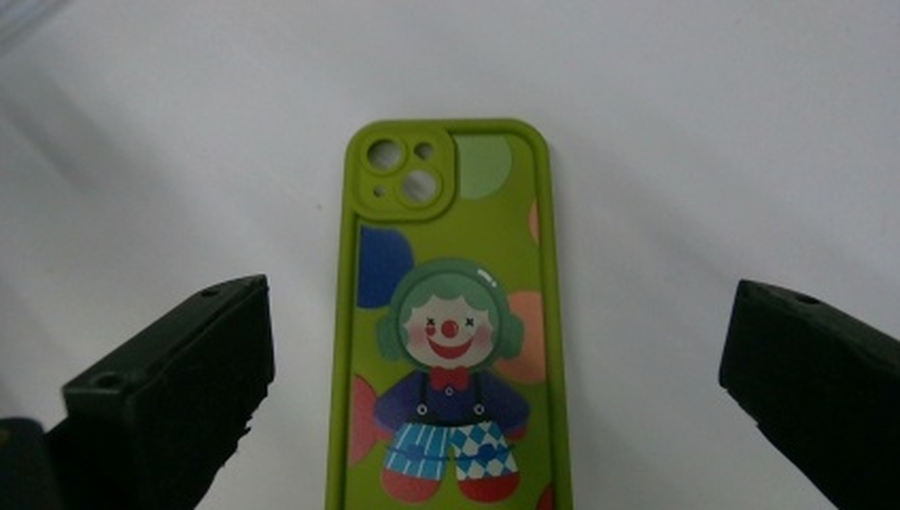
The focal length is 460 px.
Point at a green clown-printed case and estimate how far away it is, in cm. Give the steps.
Location: (451, 432)
Opposite edges: (338, 314), (559, 314)
Size in pixels = 559 - 338 = 221 px
True size ~ 7.4 cm
Depth = focal length * true size / size in pixels = 460 * 7.4 / 221 = 15.4 cm
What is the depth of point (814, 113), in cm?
18.0
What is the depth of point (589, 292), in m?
0.165
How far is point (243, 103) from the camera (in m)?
0.193
